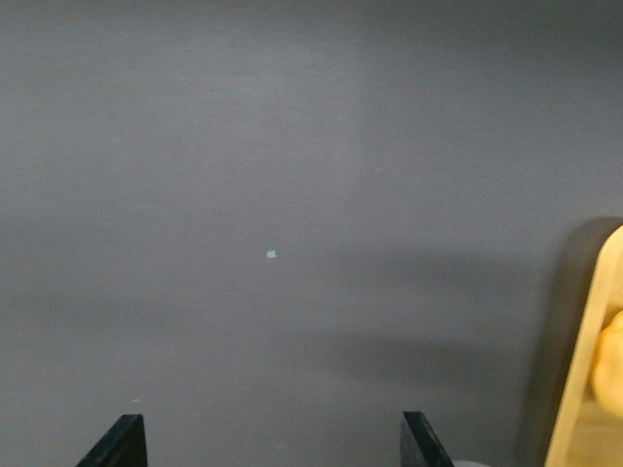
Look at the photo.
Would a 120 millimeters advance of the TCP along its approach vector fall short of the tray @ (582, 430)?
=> yes
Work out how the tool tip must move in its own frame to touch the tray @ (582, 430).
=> right 0.265 meters / down 0.098 meters / forward 0.223 meters
